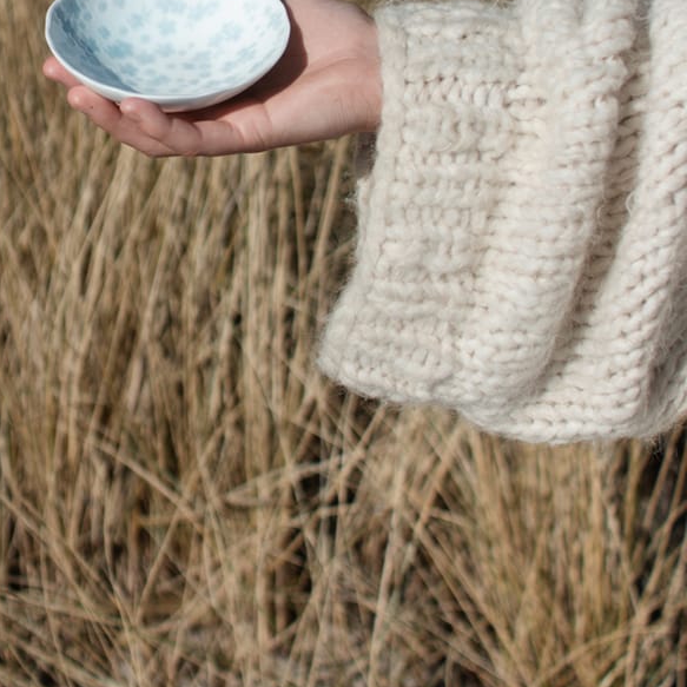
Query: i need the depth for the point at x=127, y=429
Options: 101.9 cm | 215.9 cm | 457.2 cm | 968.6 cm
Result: 101.9 cm
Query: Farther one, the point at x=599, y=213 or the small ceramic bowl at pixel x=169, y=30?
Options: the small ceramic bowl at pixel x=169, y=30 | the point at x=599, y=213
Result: the small ceramic bowl at pixel x=169, y=30
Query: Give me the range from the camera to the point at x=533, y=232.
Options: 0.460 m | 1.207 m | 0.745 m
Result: 0.745 m
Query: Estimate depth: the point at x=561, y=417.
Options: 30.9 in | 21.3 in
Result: 30.9 in
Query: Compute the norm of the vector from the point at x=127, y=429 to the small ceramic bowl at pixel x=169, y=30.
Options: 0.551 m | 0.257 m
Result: 0.257 m
